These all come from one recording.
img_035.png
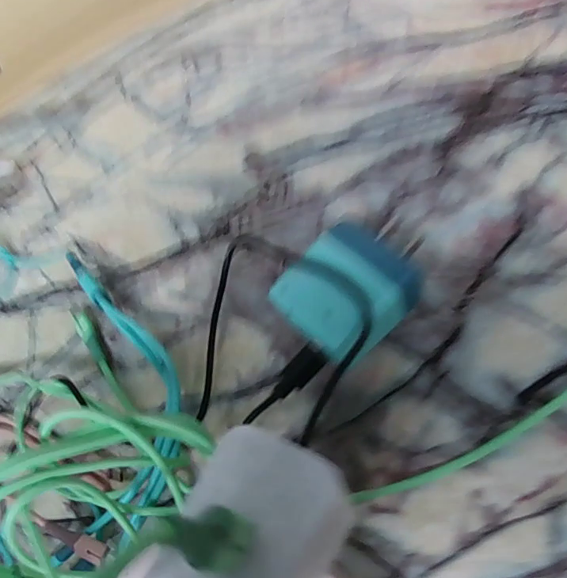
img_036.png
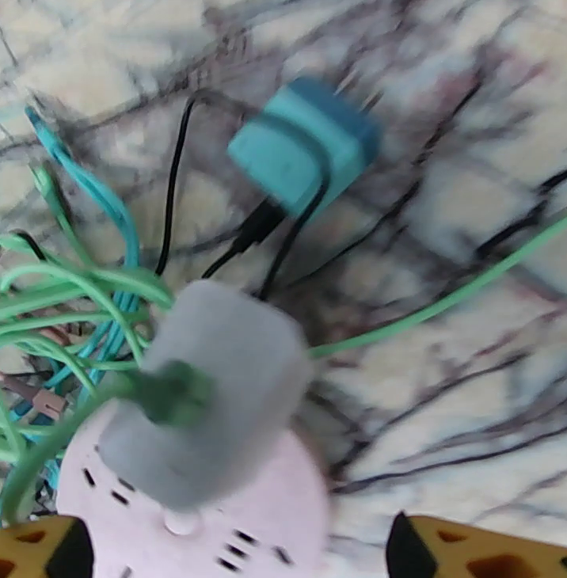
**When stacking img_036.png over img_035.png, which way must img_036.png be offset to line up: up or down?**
down

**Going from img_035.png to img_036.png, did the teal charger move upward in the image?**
yes

